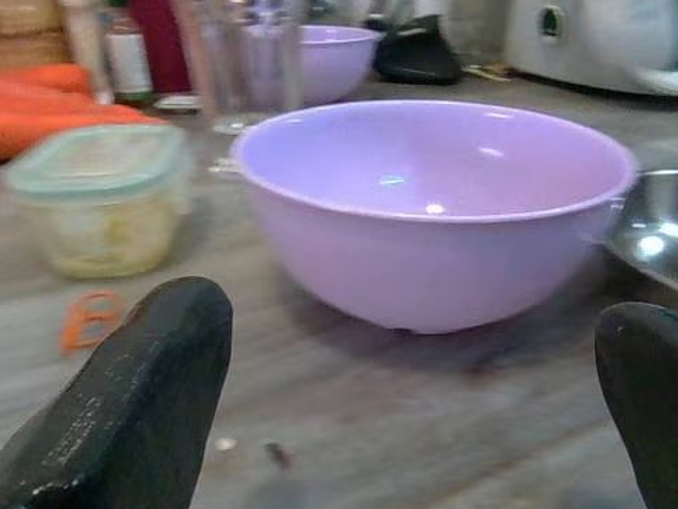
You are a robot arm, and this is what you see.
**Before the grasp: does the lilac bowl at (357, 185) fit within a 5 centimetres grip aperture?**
Nope.

